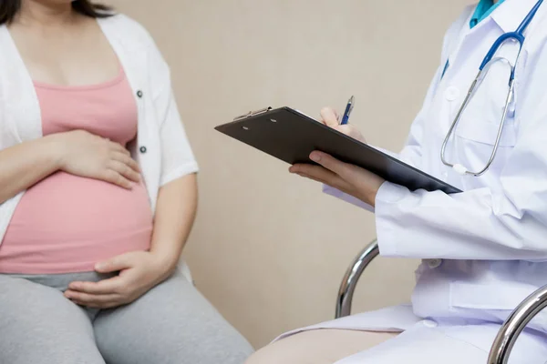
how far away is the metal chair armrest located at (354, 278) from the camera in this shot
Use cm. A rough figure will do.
That's 166 cm.
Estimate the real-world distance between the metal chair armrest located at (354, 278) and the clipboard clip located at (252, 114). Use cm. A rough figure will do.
Approximately 39 cm.
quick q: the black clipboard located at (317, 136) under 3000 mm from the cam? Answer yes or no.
Yes
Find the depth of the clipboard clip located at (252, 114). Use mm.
That's 1400 mm.
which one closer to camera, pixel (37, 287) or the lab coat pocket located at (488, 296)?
The lab coat pocket located at (488, 296), by the look of it.
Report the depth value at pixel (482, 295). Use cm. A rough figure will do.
About 141 cm.
